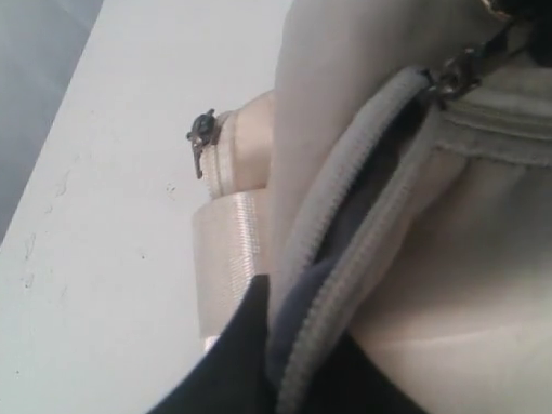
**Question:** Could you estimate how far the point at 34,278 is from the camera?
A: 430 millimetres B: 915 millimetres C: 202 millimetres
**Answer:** A

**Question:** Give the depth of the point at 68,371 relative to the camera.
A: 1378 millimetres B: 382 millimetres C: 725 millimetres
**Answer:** B

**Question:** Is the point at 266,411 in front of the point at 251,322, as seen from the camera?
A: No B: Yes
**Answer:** B

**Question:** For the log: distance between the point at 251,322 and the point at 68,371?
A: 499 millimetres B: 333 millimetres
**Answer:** B

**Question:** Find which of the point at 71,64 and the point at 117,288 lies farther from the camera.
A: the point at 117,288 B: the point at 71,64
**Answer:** B

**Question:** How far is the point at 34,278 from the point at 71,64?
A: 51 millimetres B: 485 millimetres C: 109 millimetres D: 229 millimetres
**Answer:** D

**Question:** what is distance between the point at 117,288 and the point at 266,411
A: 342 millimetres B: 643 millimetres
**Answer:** A

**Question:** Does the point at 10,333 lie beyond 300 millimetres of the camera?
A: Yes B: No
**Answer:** A

